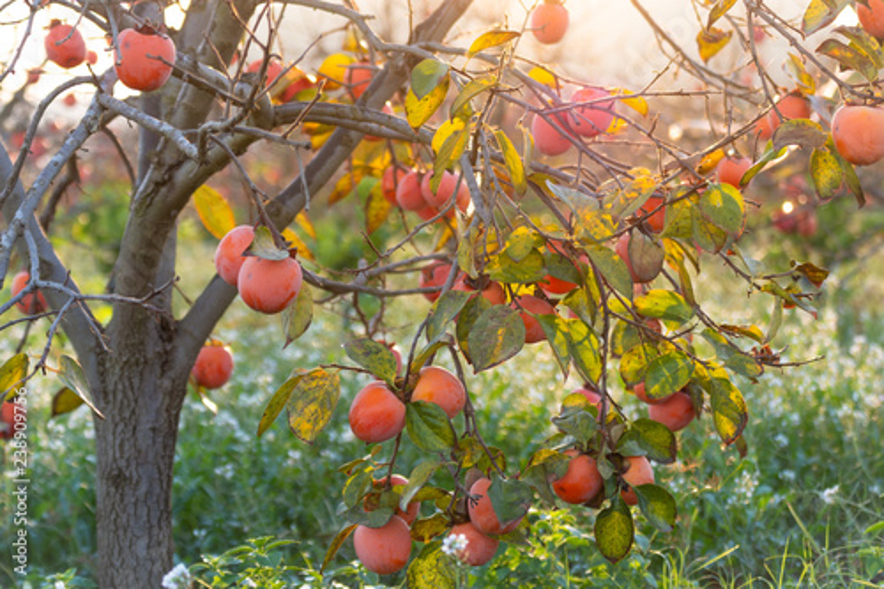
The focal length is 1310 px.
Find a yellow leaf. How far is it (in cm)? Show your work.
Pixel: (213, 211)
Edge pixels: (198, 188), (227, 232)
Span in pixels = sqrt((227 - 198)^2 + (232 - 188)^2) = 53 px
Physical span ≈ 8.0 cm
Depth = focal length * physical span / span in pixels = 1310 * 8.0 / 53 = 197.7 cm
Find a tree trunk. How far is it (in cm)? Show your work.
Pixel: (137, 467)
Edge pixels: (131, 588), (142, 349)
Span in pixels = sqrt((142 - 131)^2 + (588 - 349)^2) = 239 px
Physical span ≈ 37.6 cm
Depth = focal length * physical span / span in pixels = 1310 * 37.6 / 239 = 206.1 cm
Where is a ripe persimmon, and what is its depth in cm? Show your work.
Pixel: (269, 283)
Edge pixels: (239, 287), (301, 278)
Span in pixels = sqrt((301 - 239)^2 + (287 - 278)^2) = 63 px
Physical span ≈ 6.9 cm
Depth = focal length * physical span / span in pixels = 1310 * 6.9 / 63 = 143.5 cm
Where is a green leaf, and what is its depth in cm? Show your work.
Pixel: (313, 404)
Edge pixels: (299, 439), (326, 372)
Span in pixels = sqrt((326 - 299)^2 + (439 - 372)^2) = 72 px
Physical span ≈ 8.0 cm
Depth = focal length * physical span / span in pixels = 1310 * 8.0 / 72 = 145.6 cm
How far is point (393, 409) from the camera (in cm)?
141.5
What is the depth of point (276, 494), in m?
2.658
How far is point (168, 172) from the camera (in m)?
1.869
